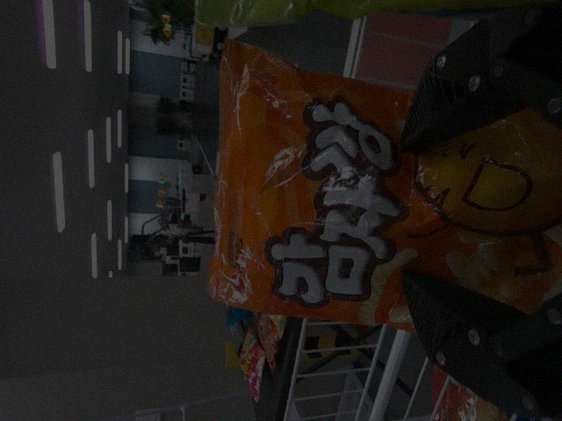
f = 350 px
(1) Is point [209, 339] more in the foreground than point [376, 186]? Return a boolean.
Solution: false
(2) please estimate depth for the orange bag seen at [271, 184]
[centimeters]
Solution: Its depth is about 16.9 centimeters.
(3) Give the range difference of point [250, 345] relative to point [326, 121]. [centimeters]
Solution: Close to 114.8 centimeters.
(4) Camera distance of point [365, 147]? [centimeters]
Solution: Depth: 16.0 centimeters.
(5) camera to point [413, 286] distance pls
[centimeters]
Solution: Point [413, 286] sits about 15.1 centimeters away.
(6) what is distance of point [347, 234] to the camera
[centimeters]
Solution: It's 16.3 centimeters away.
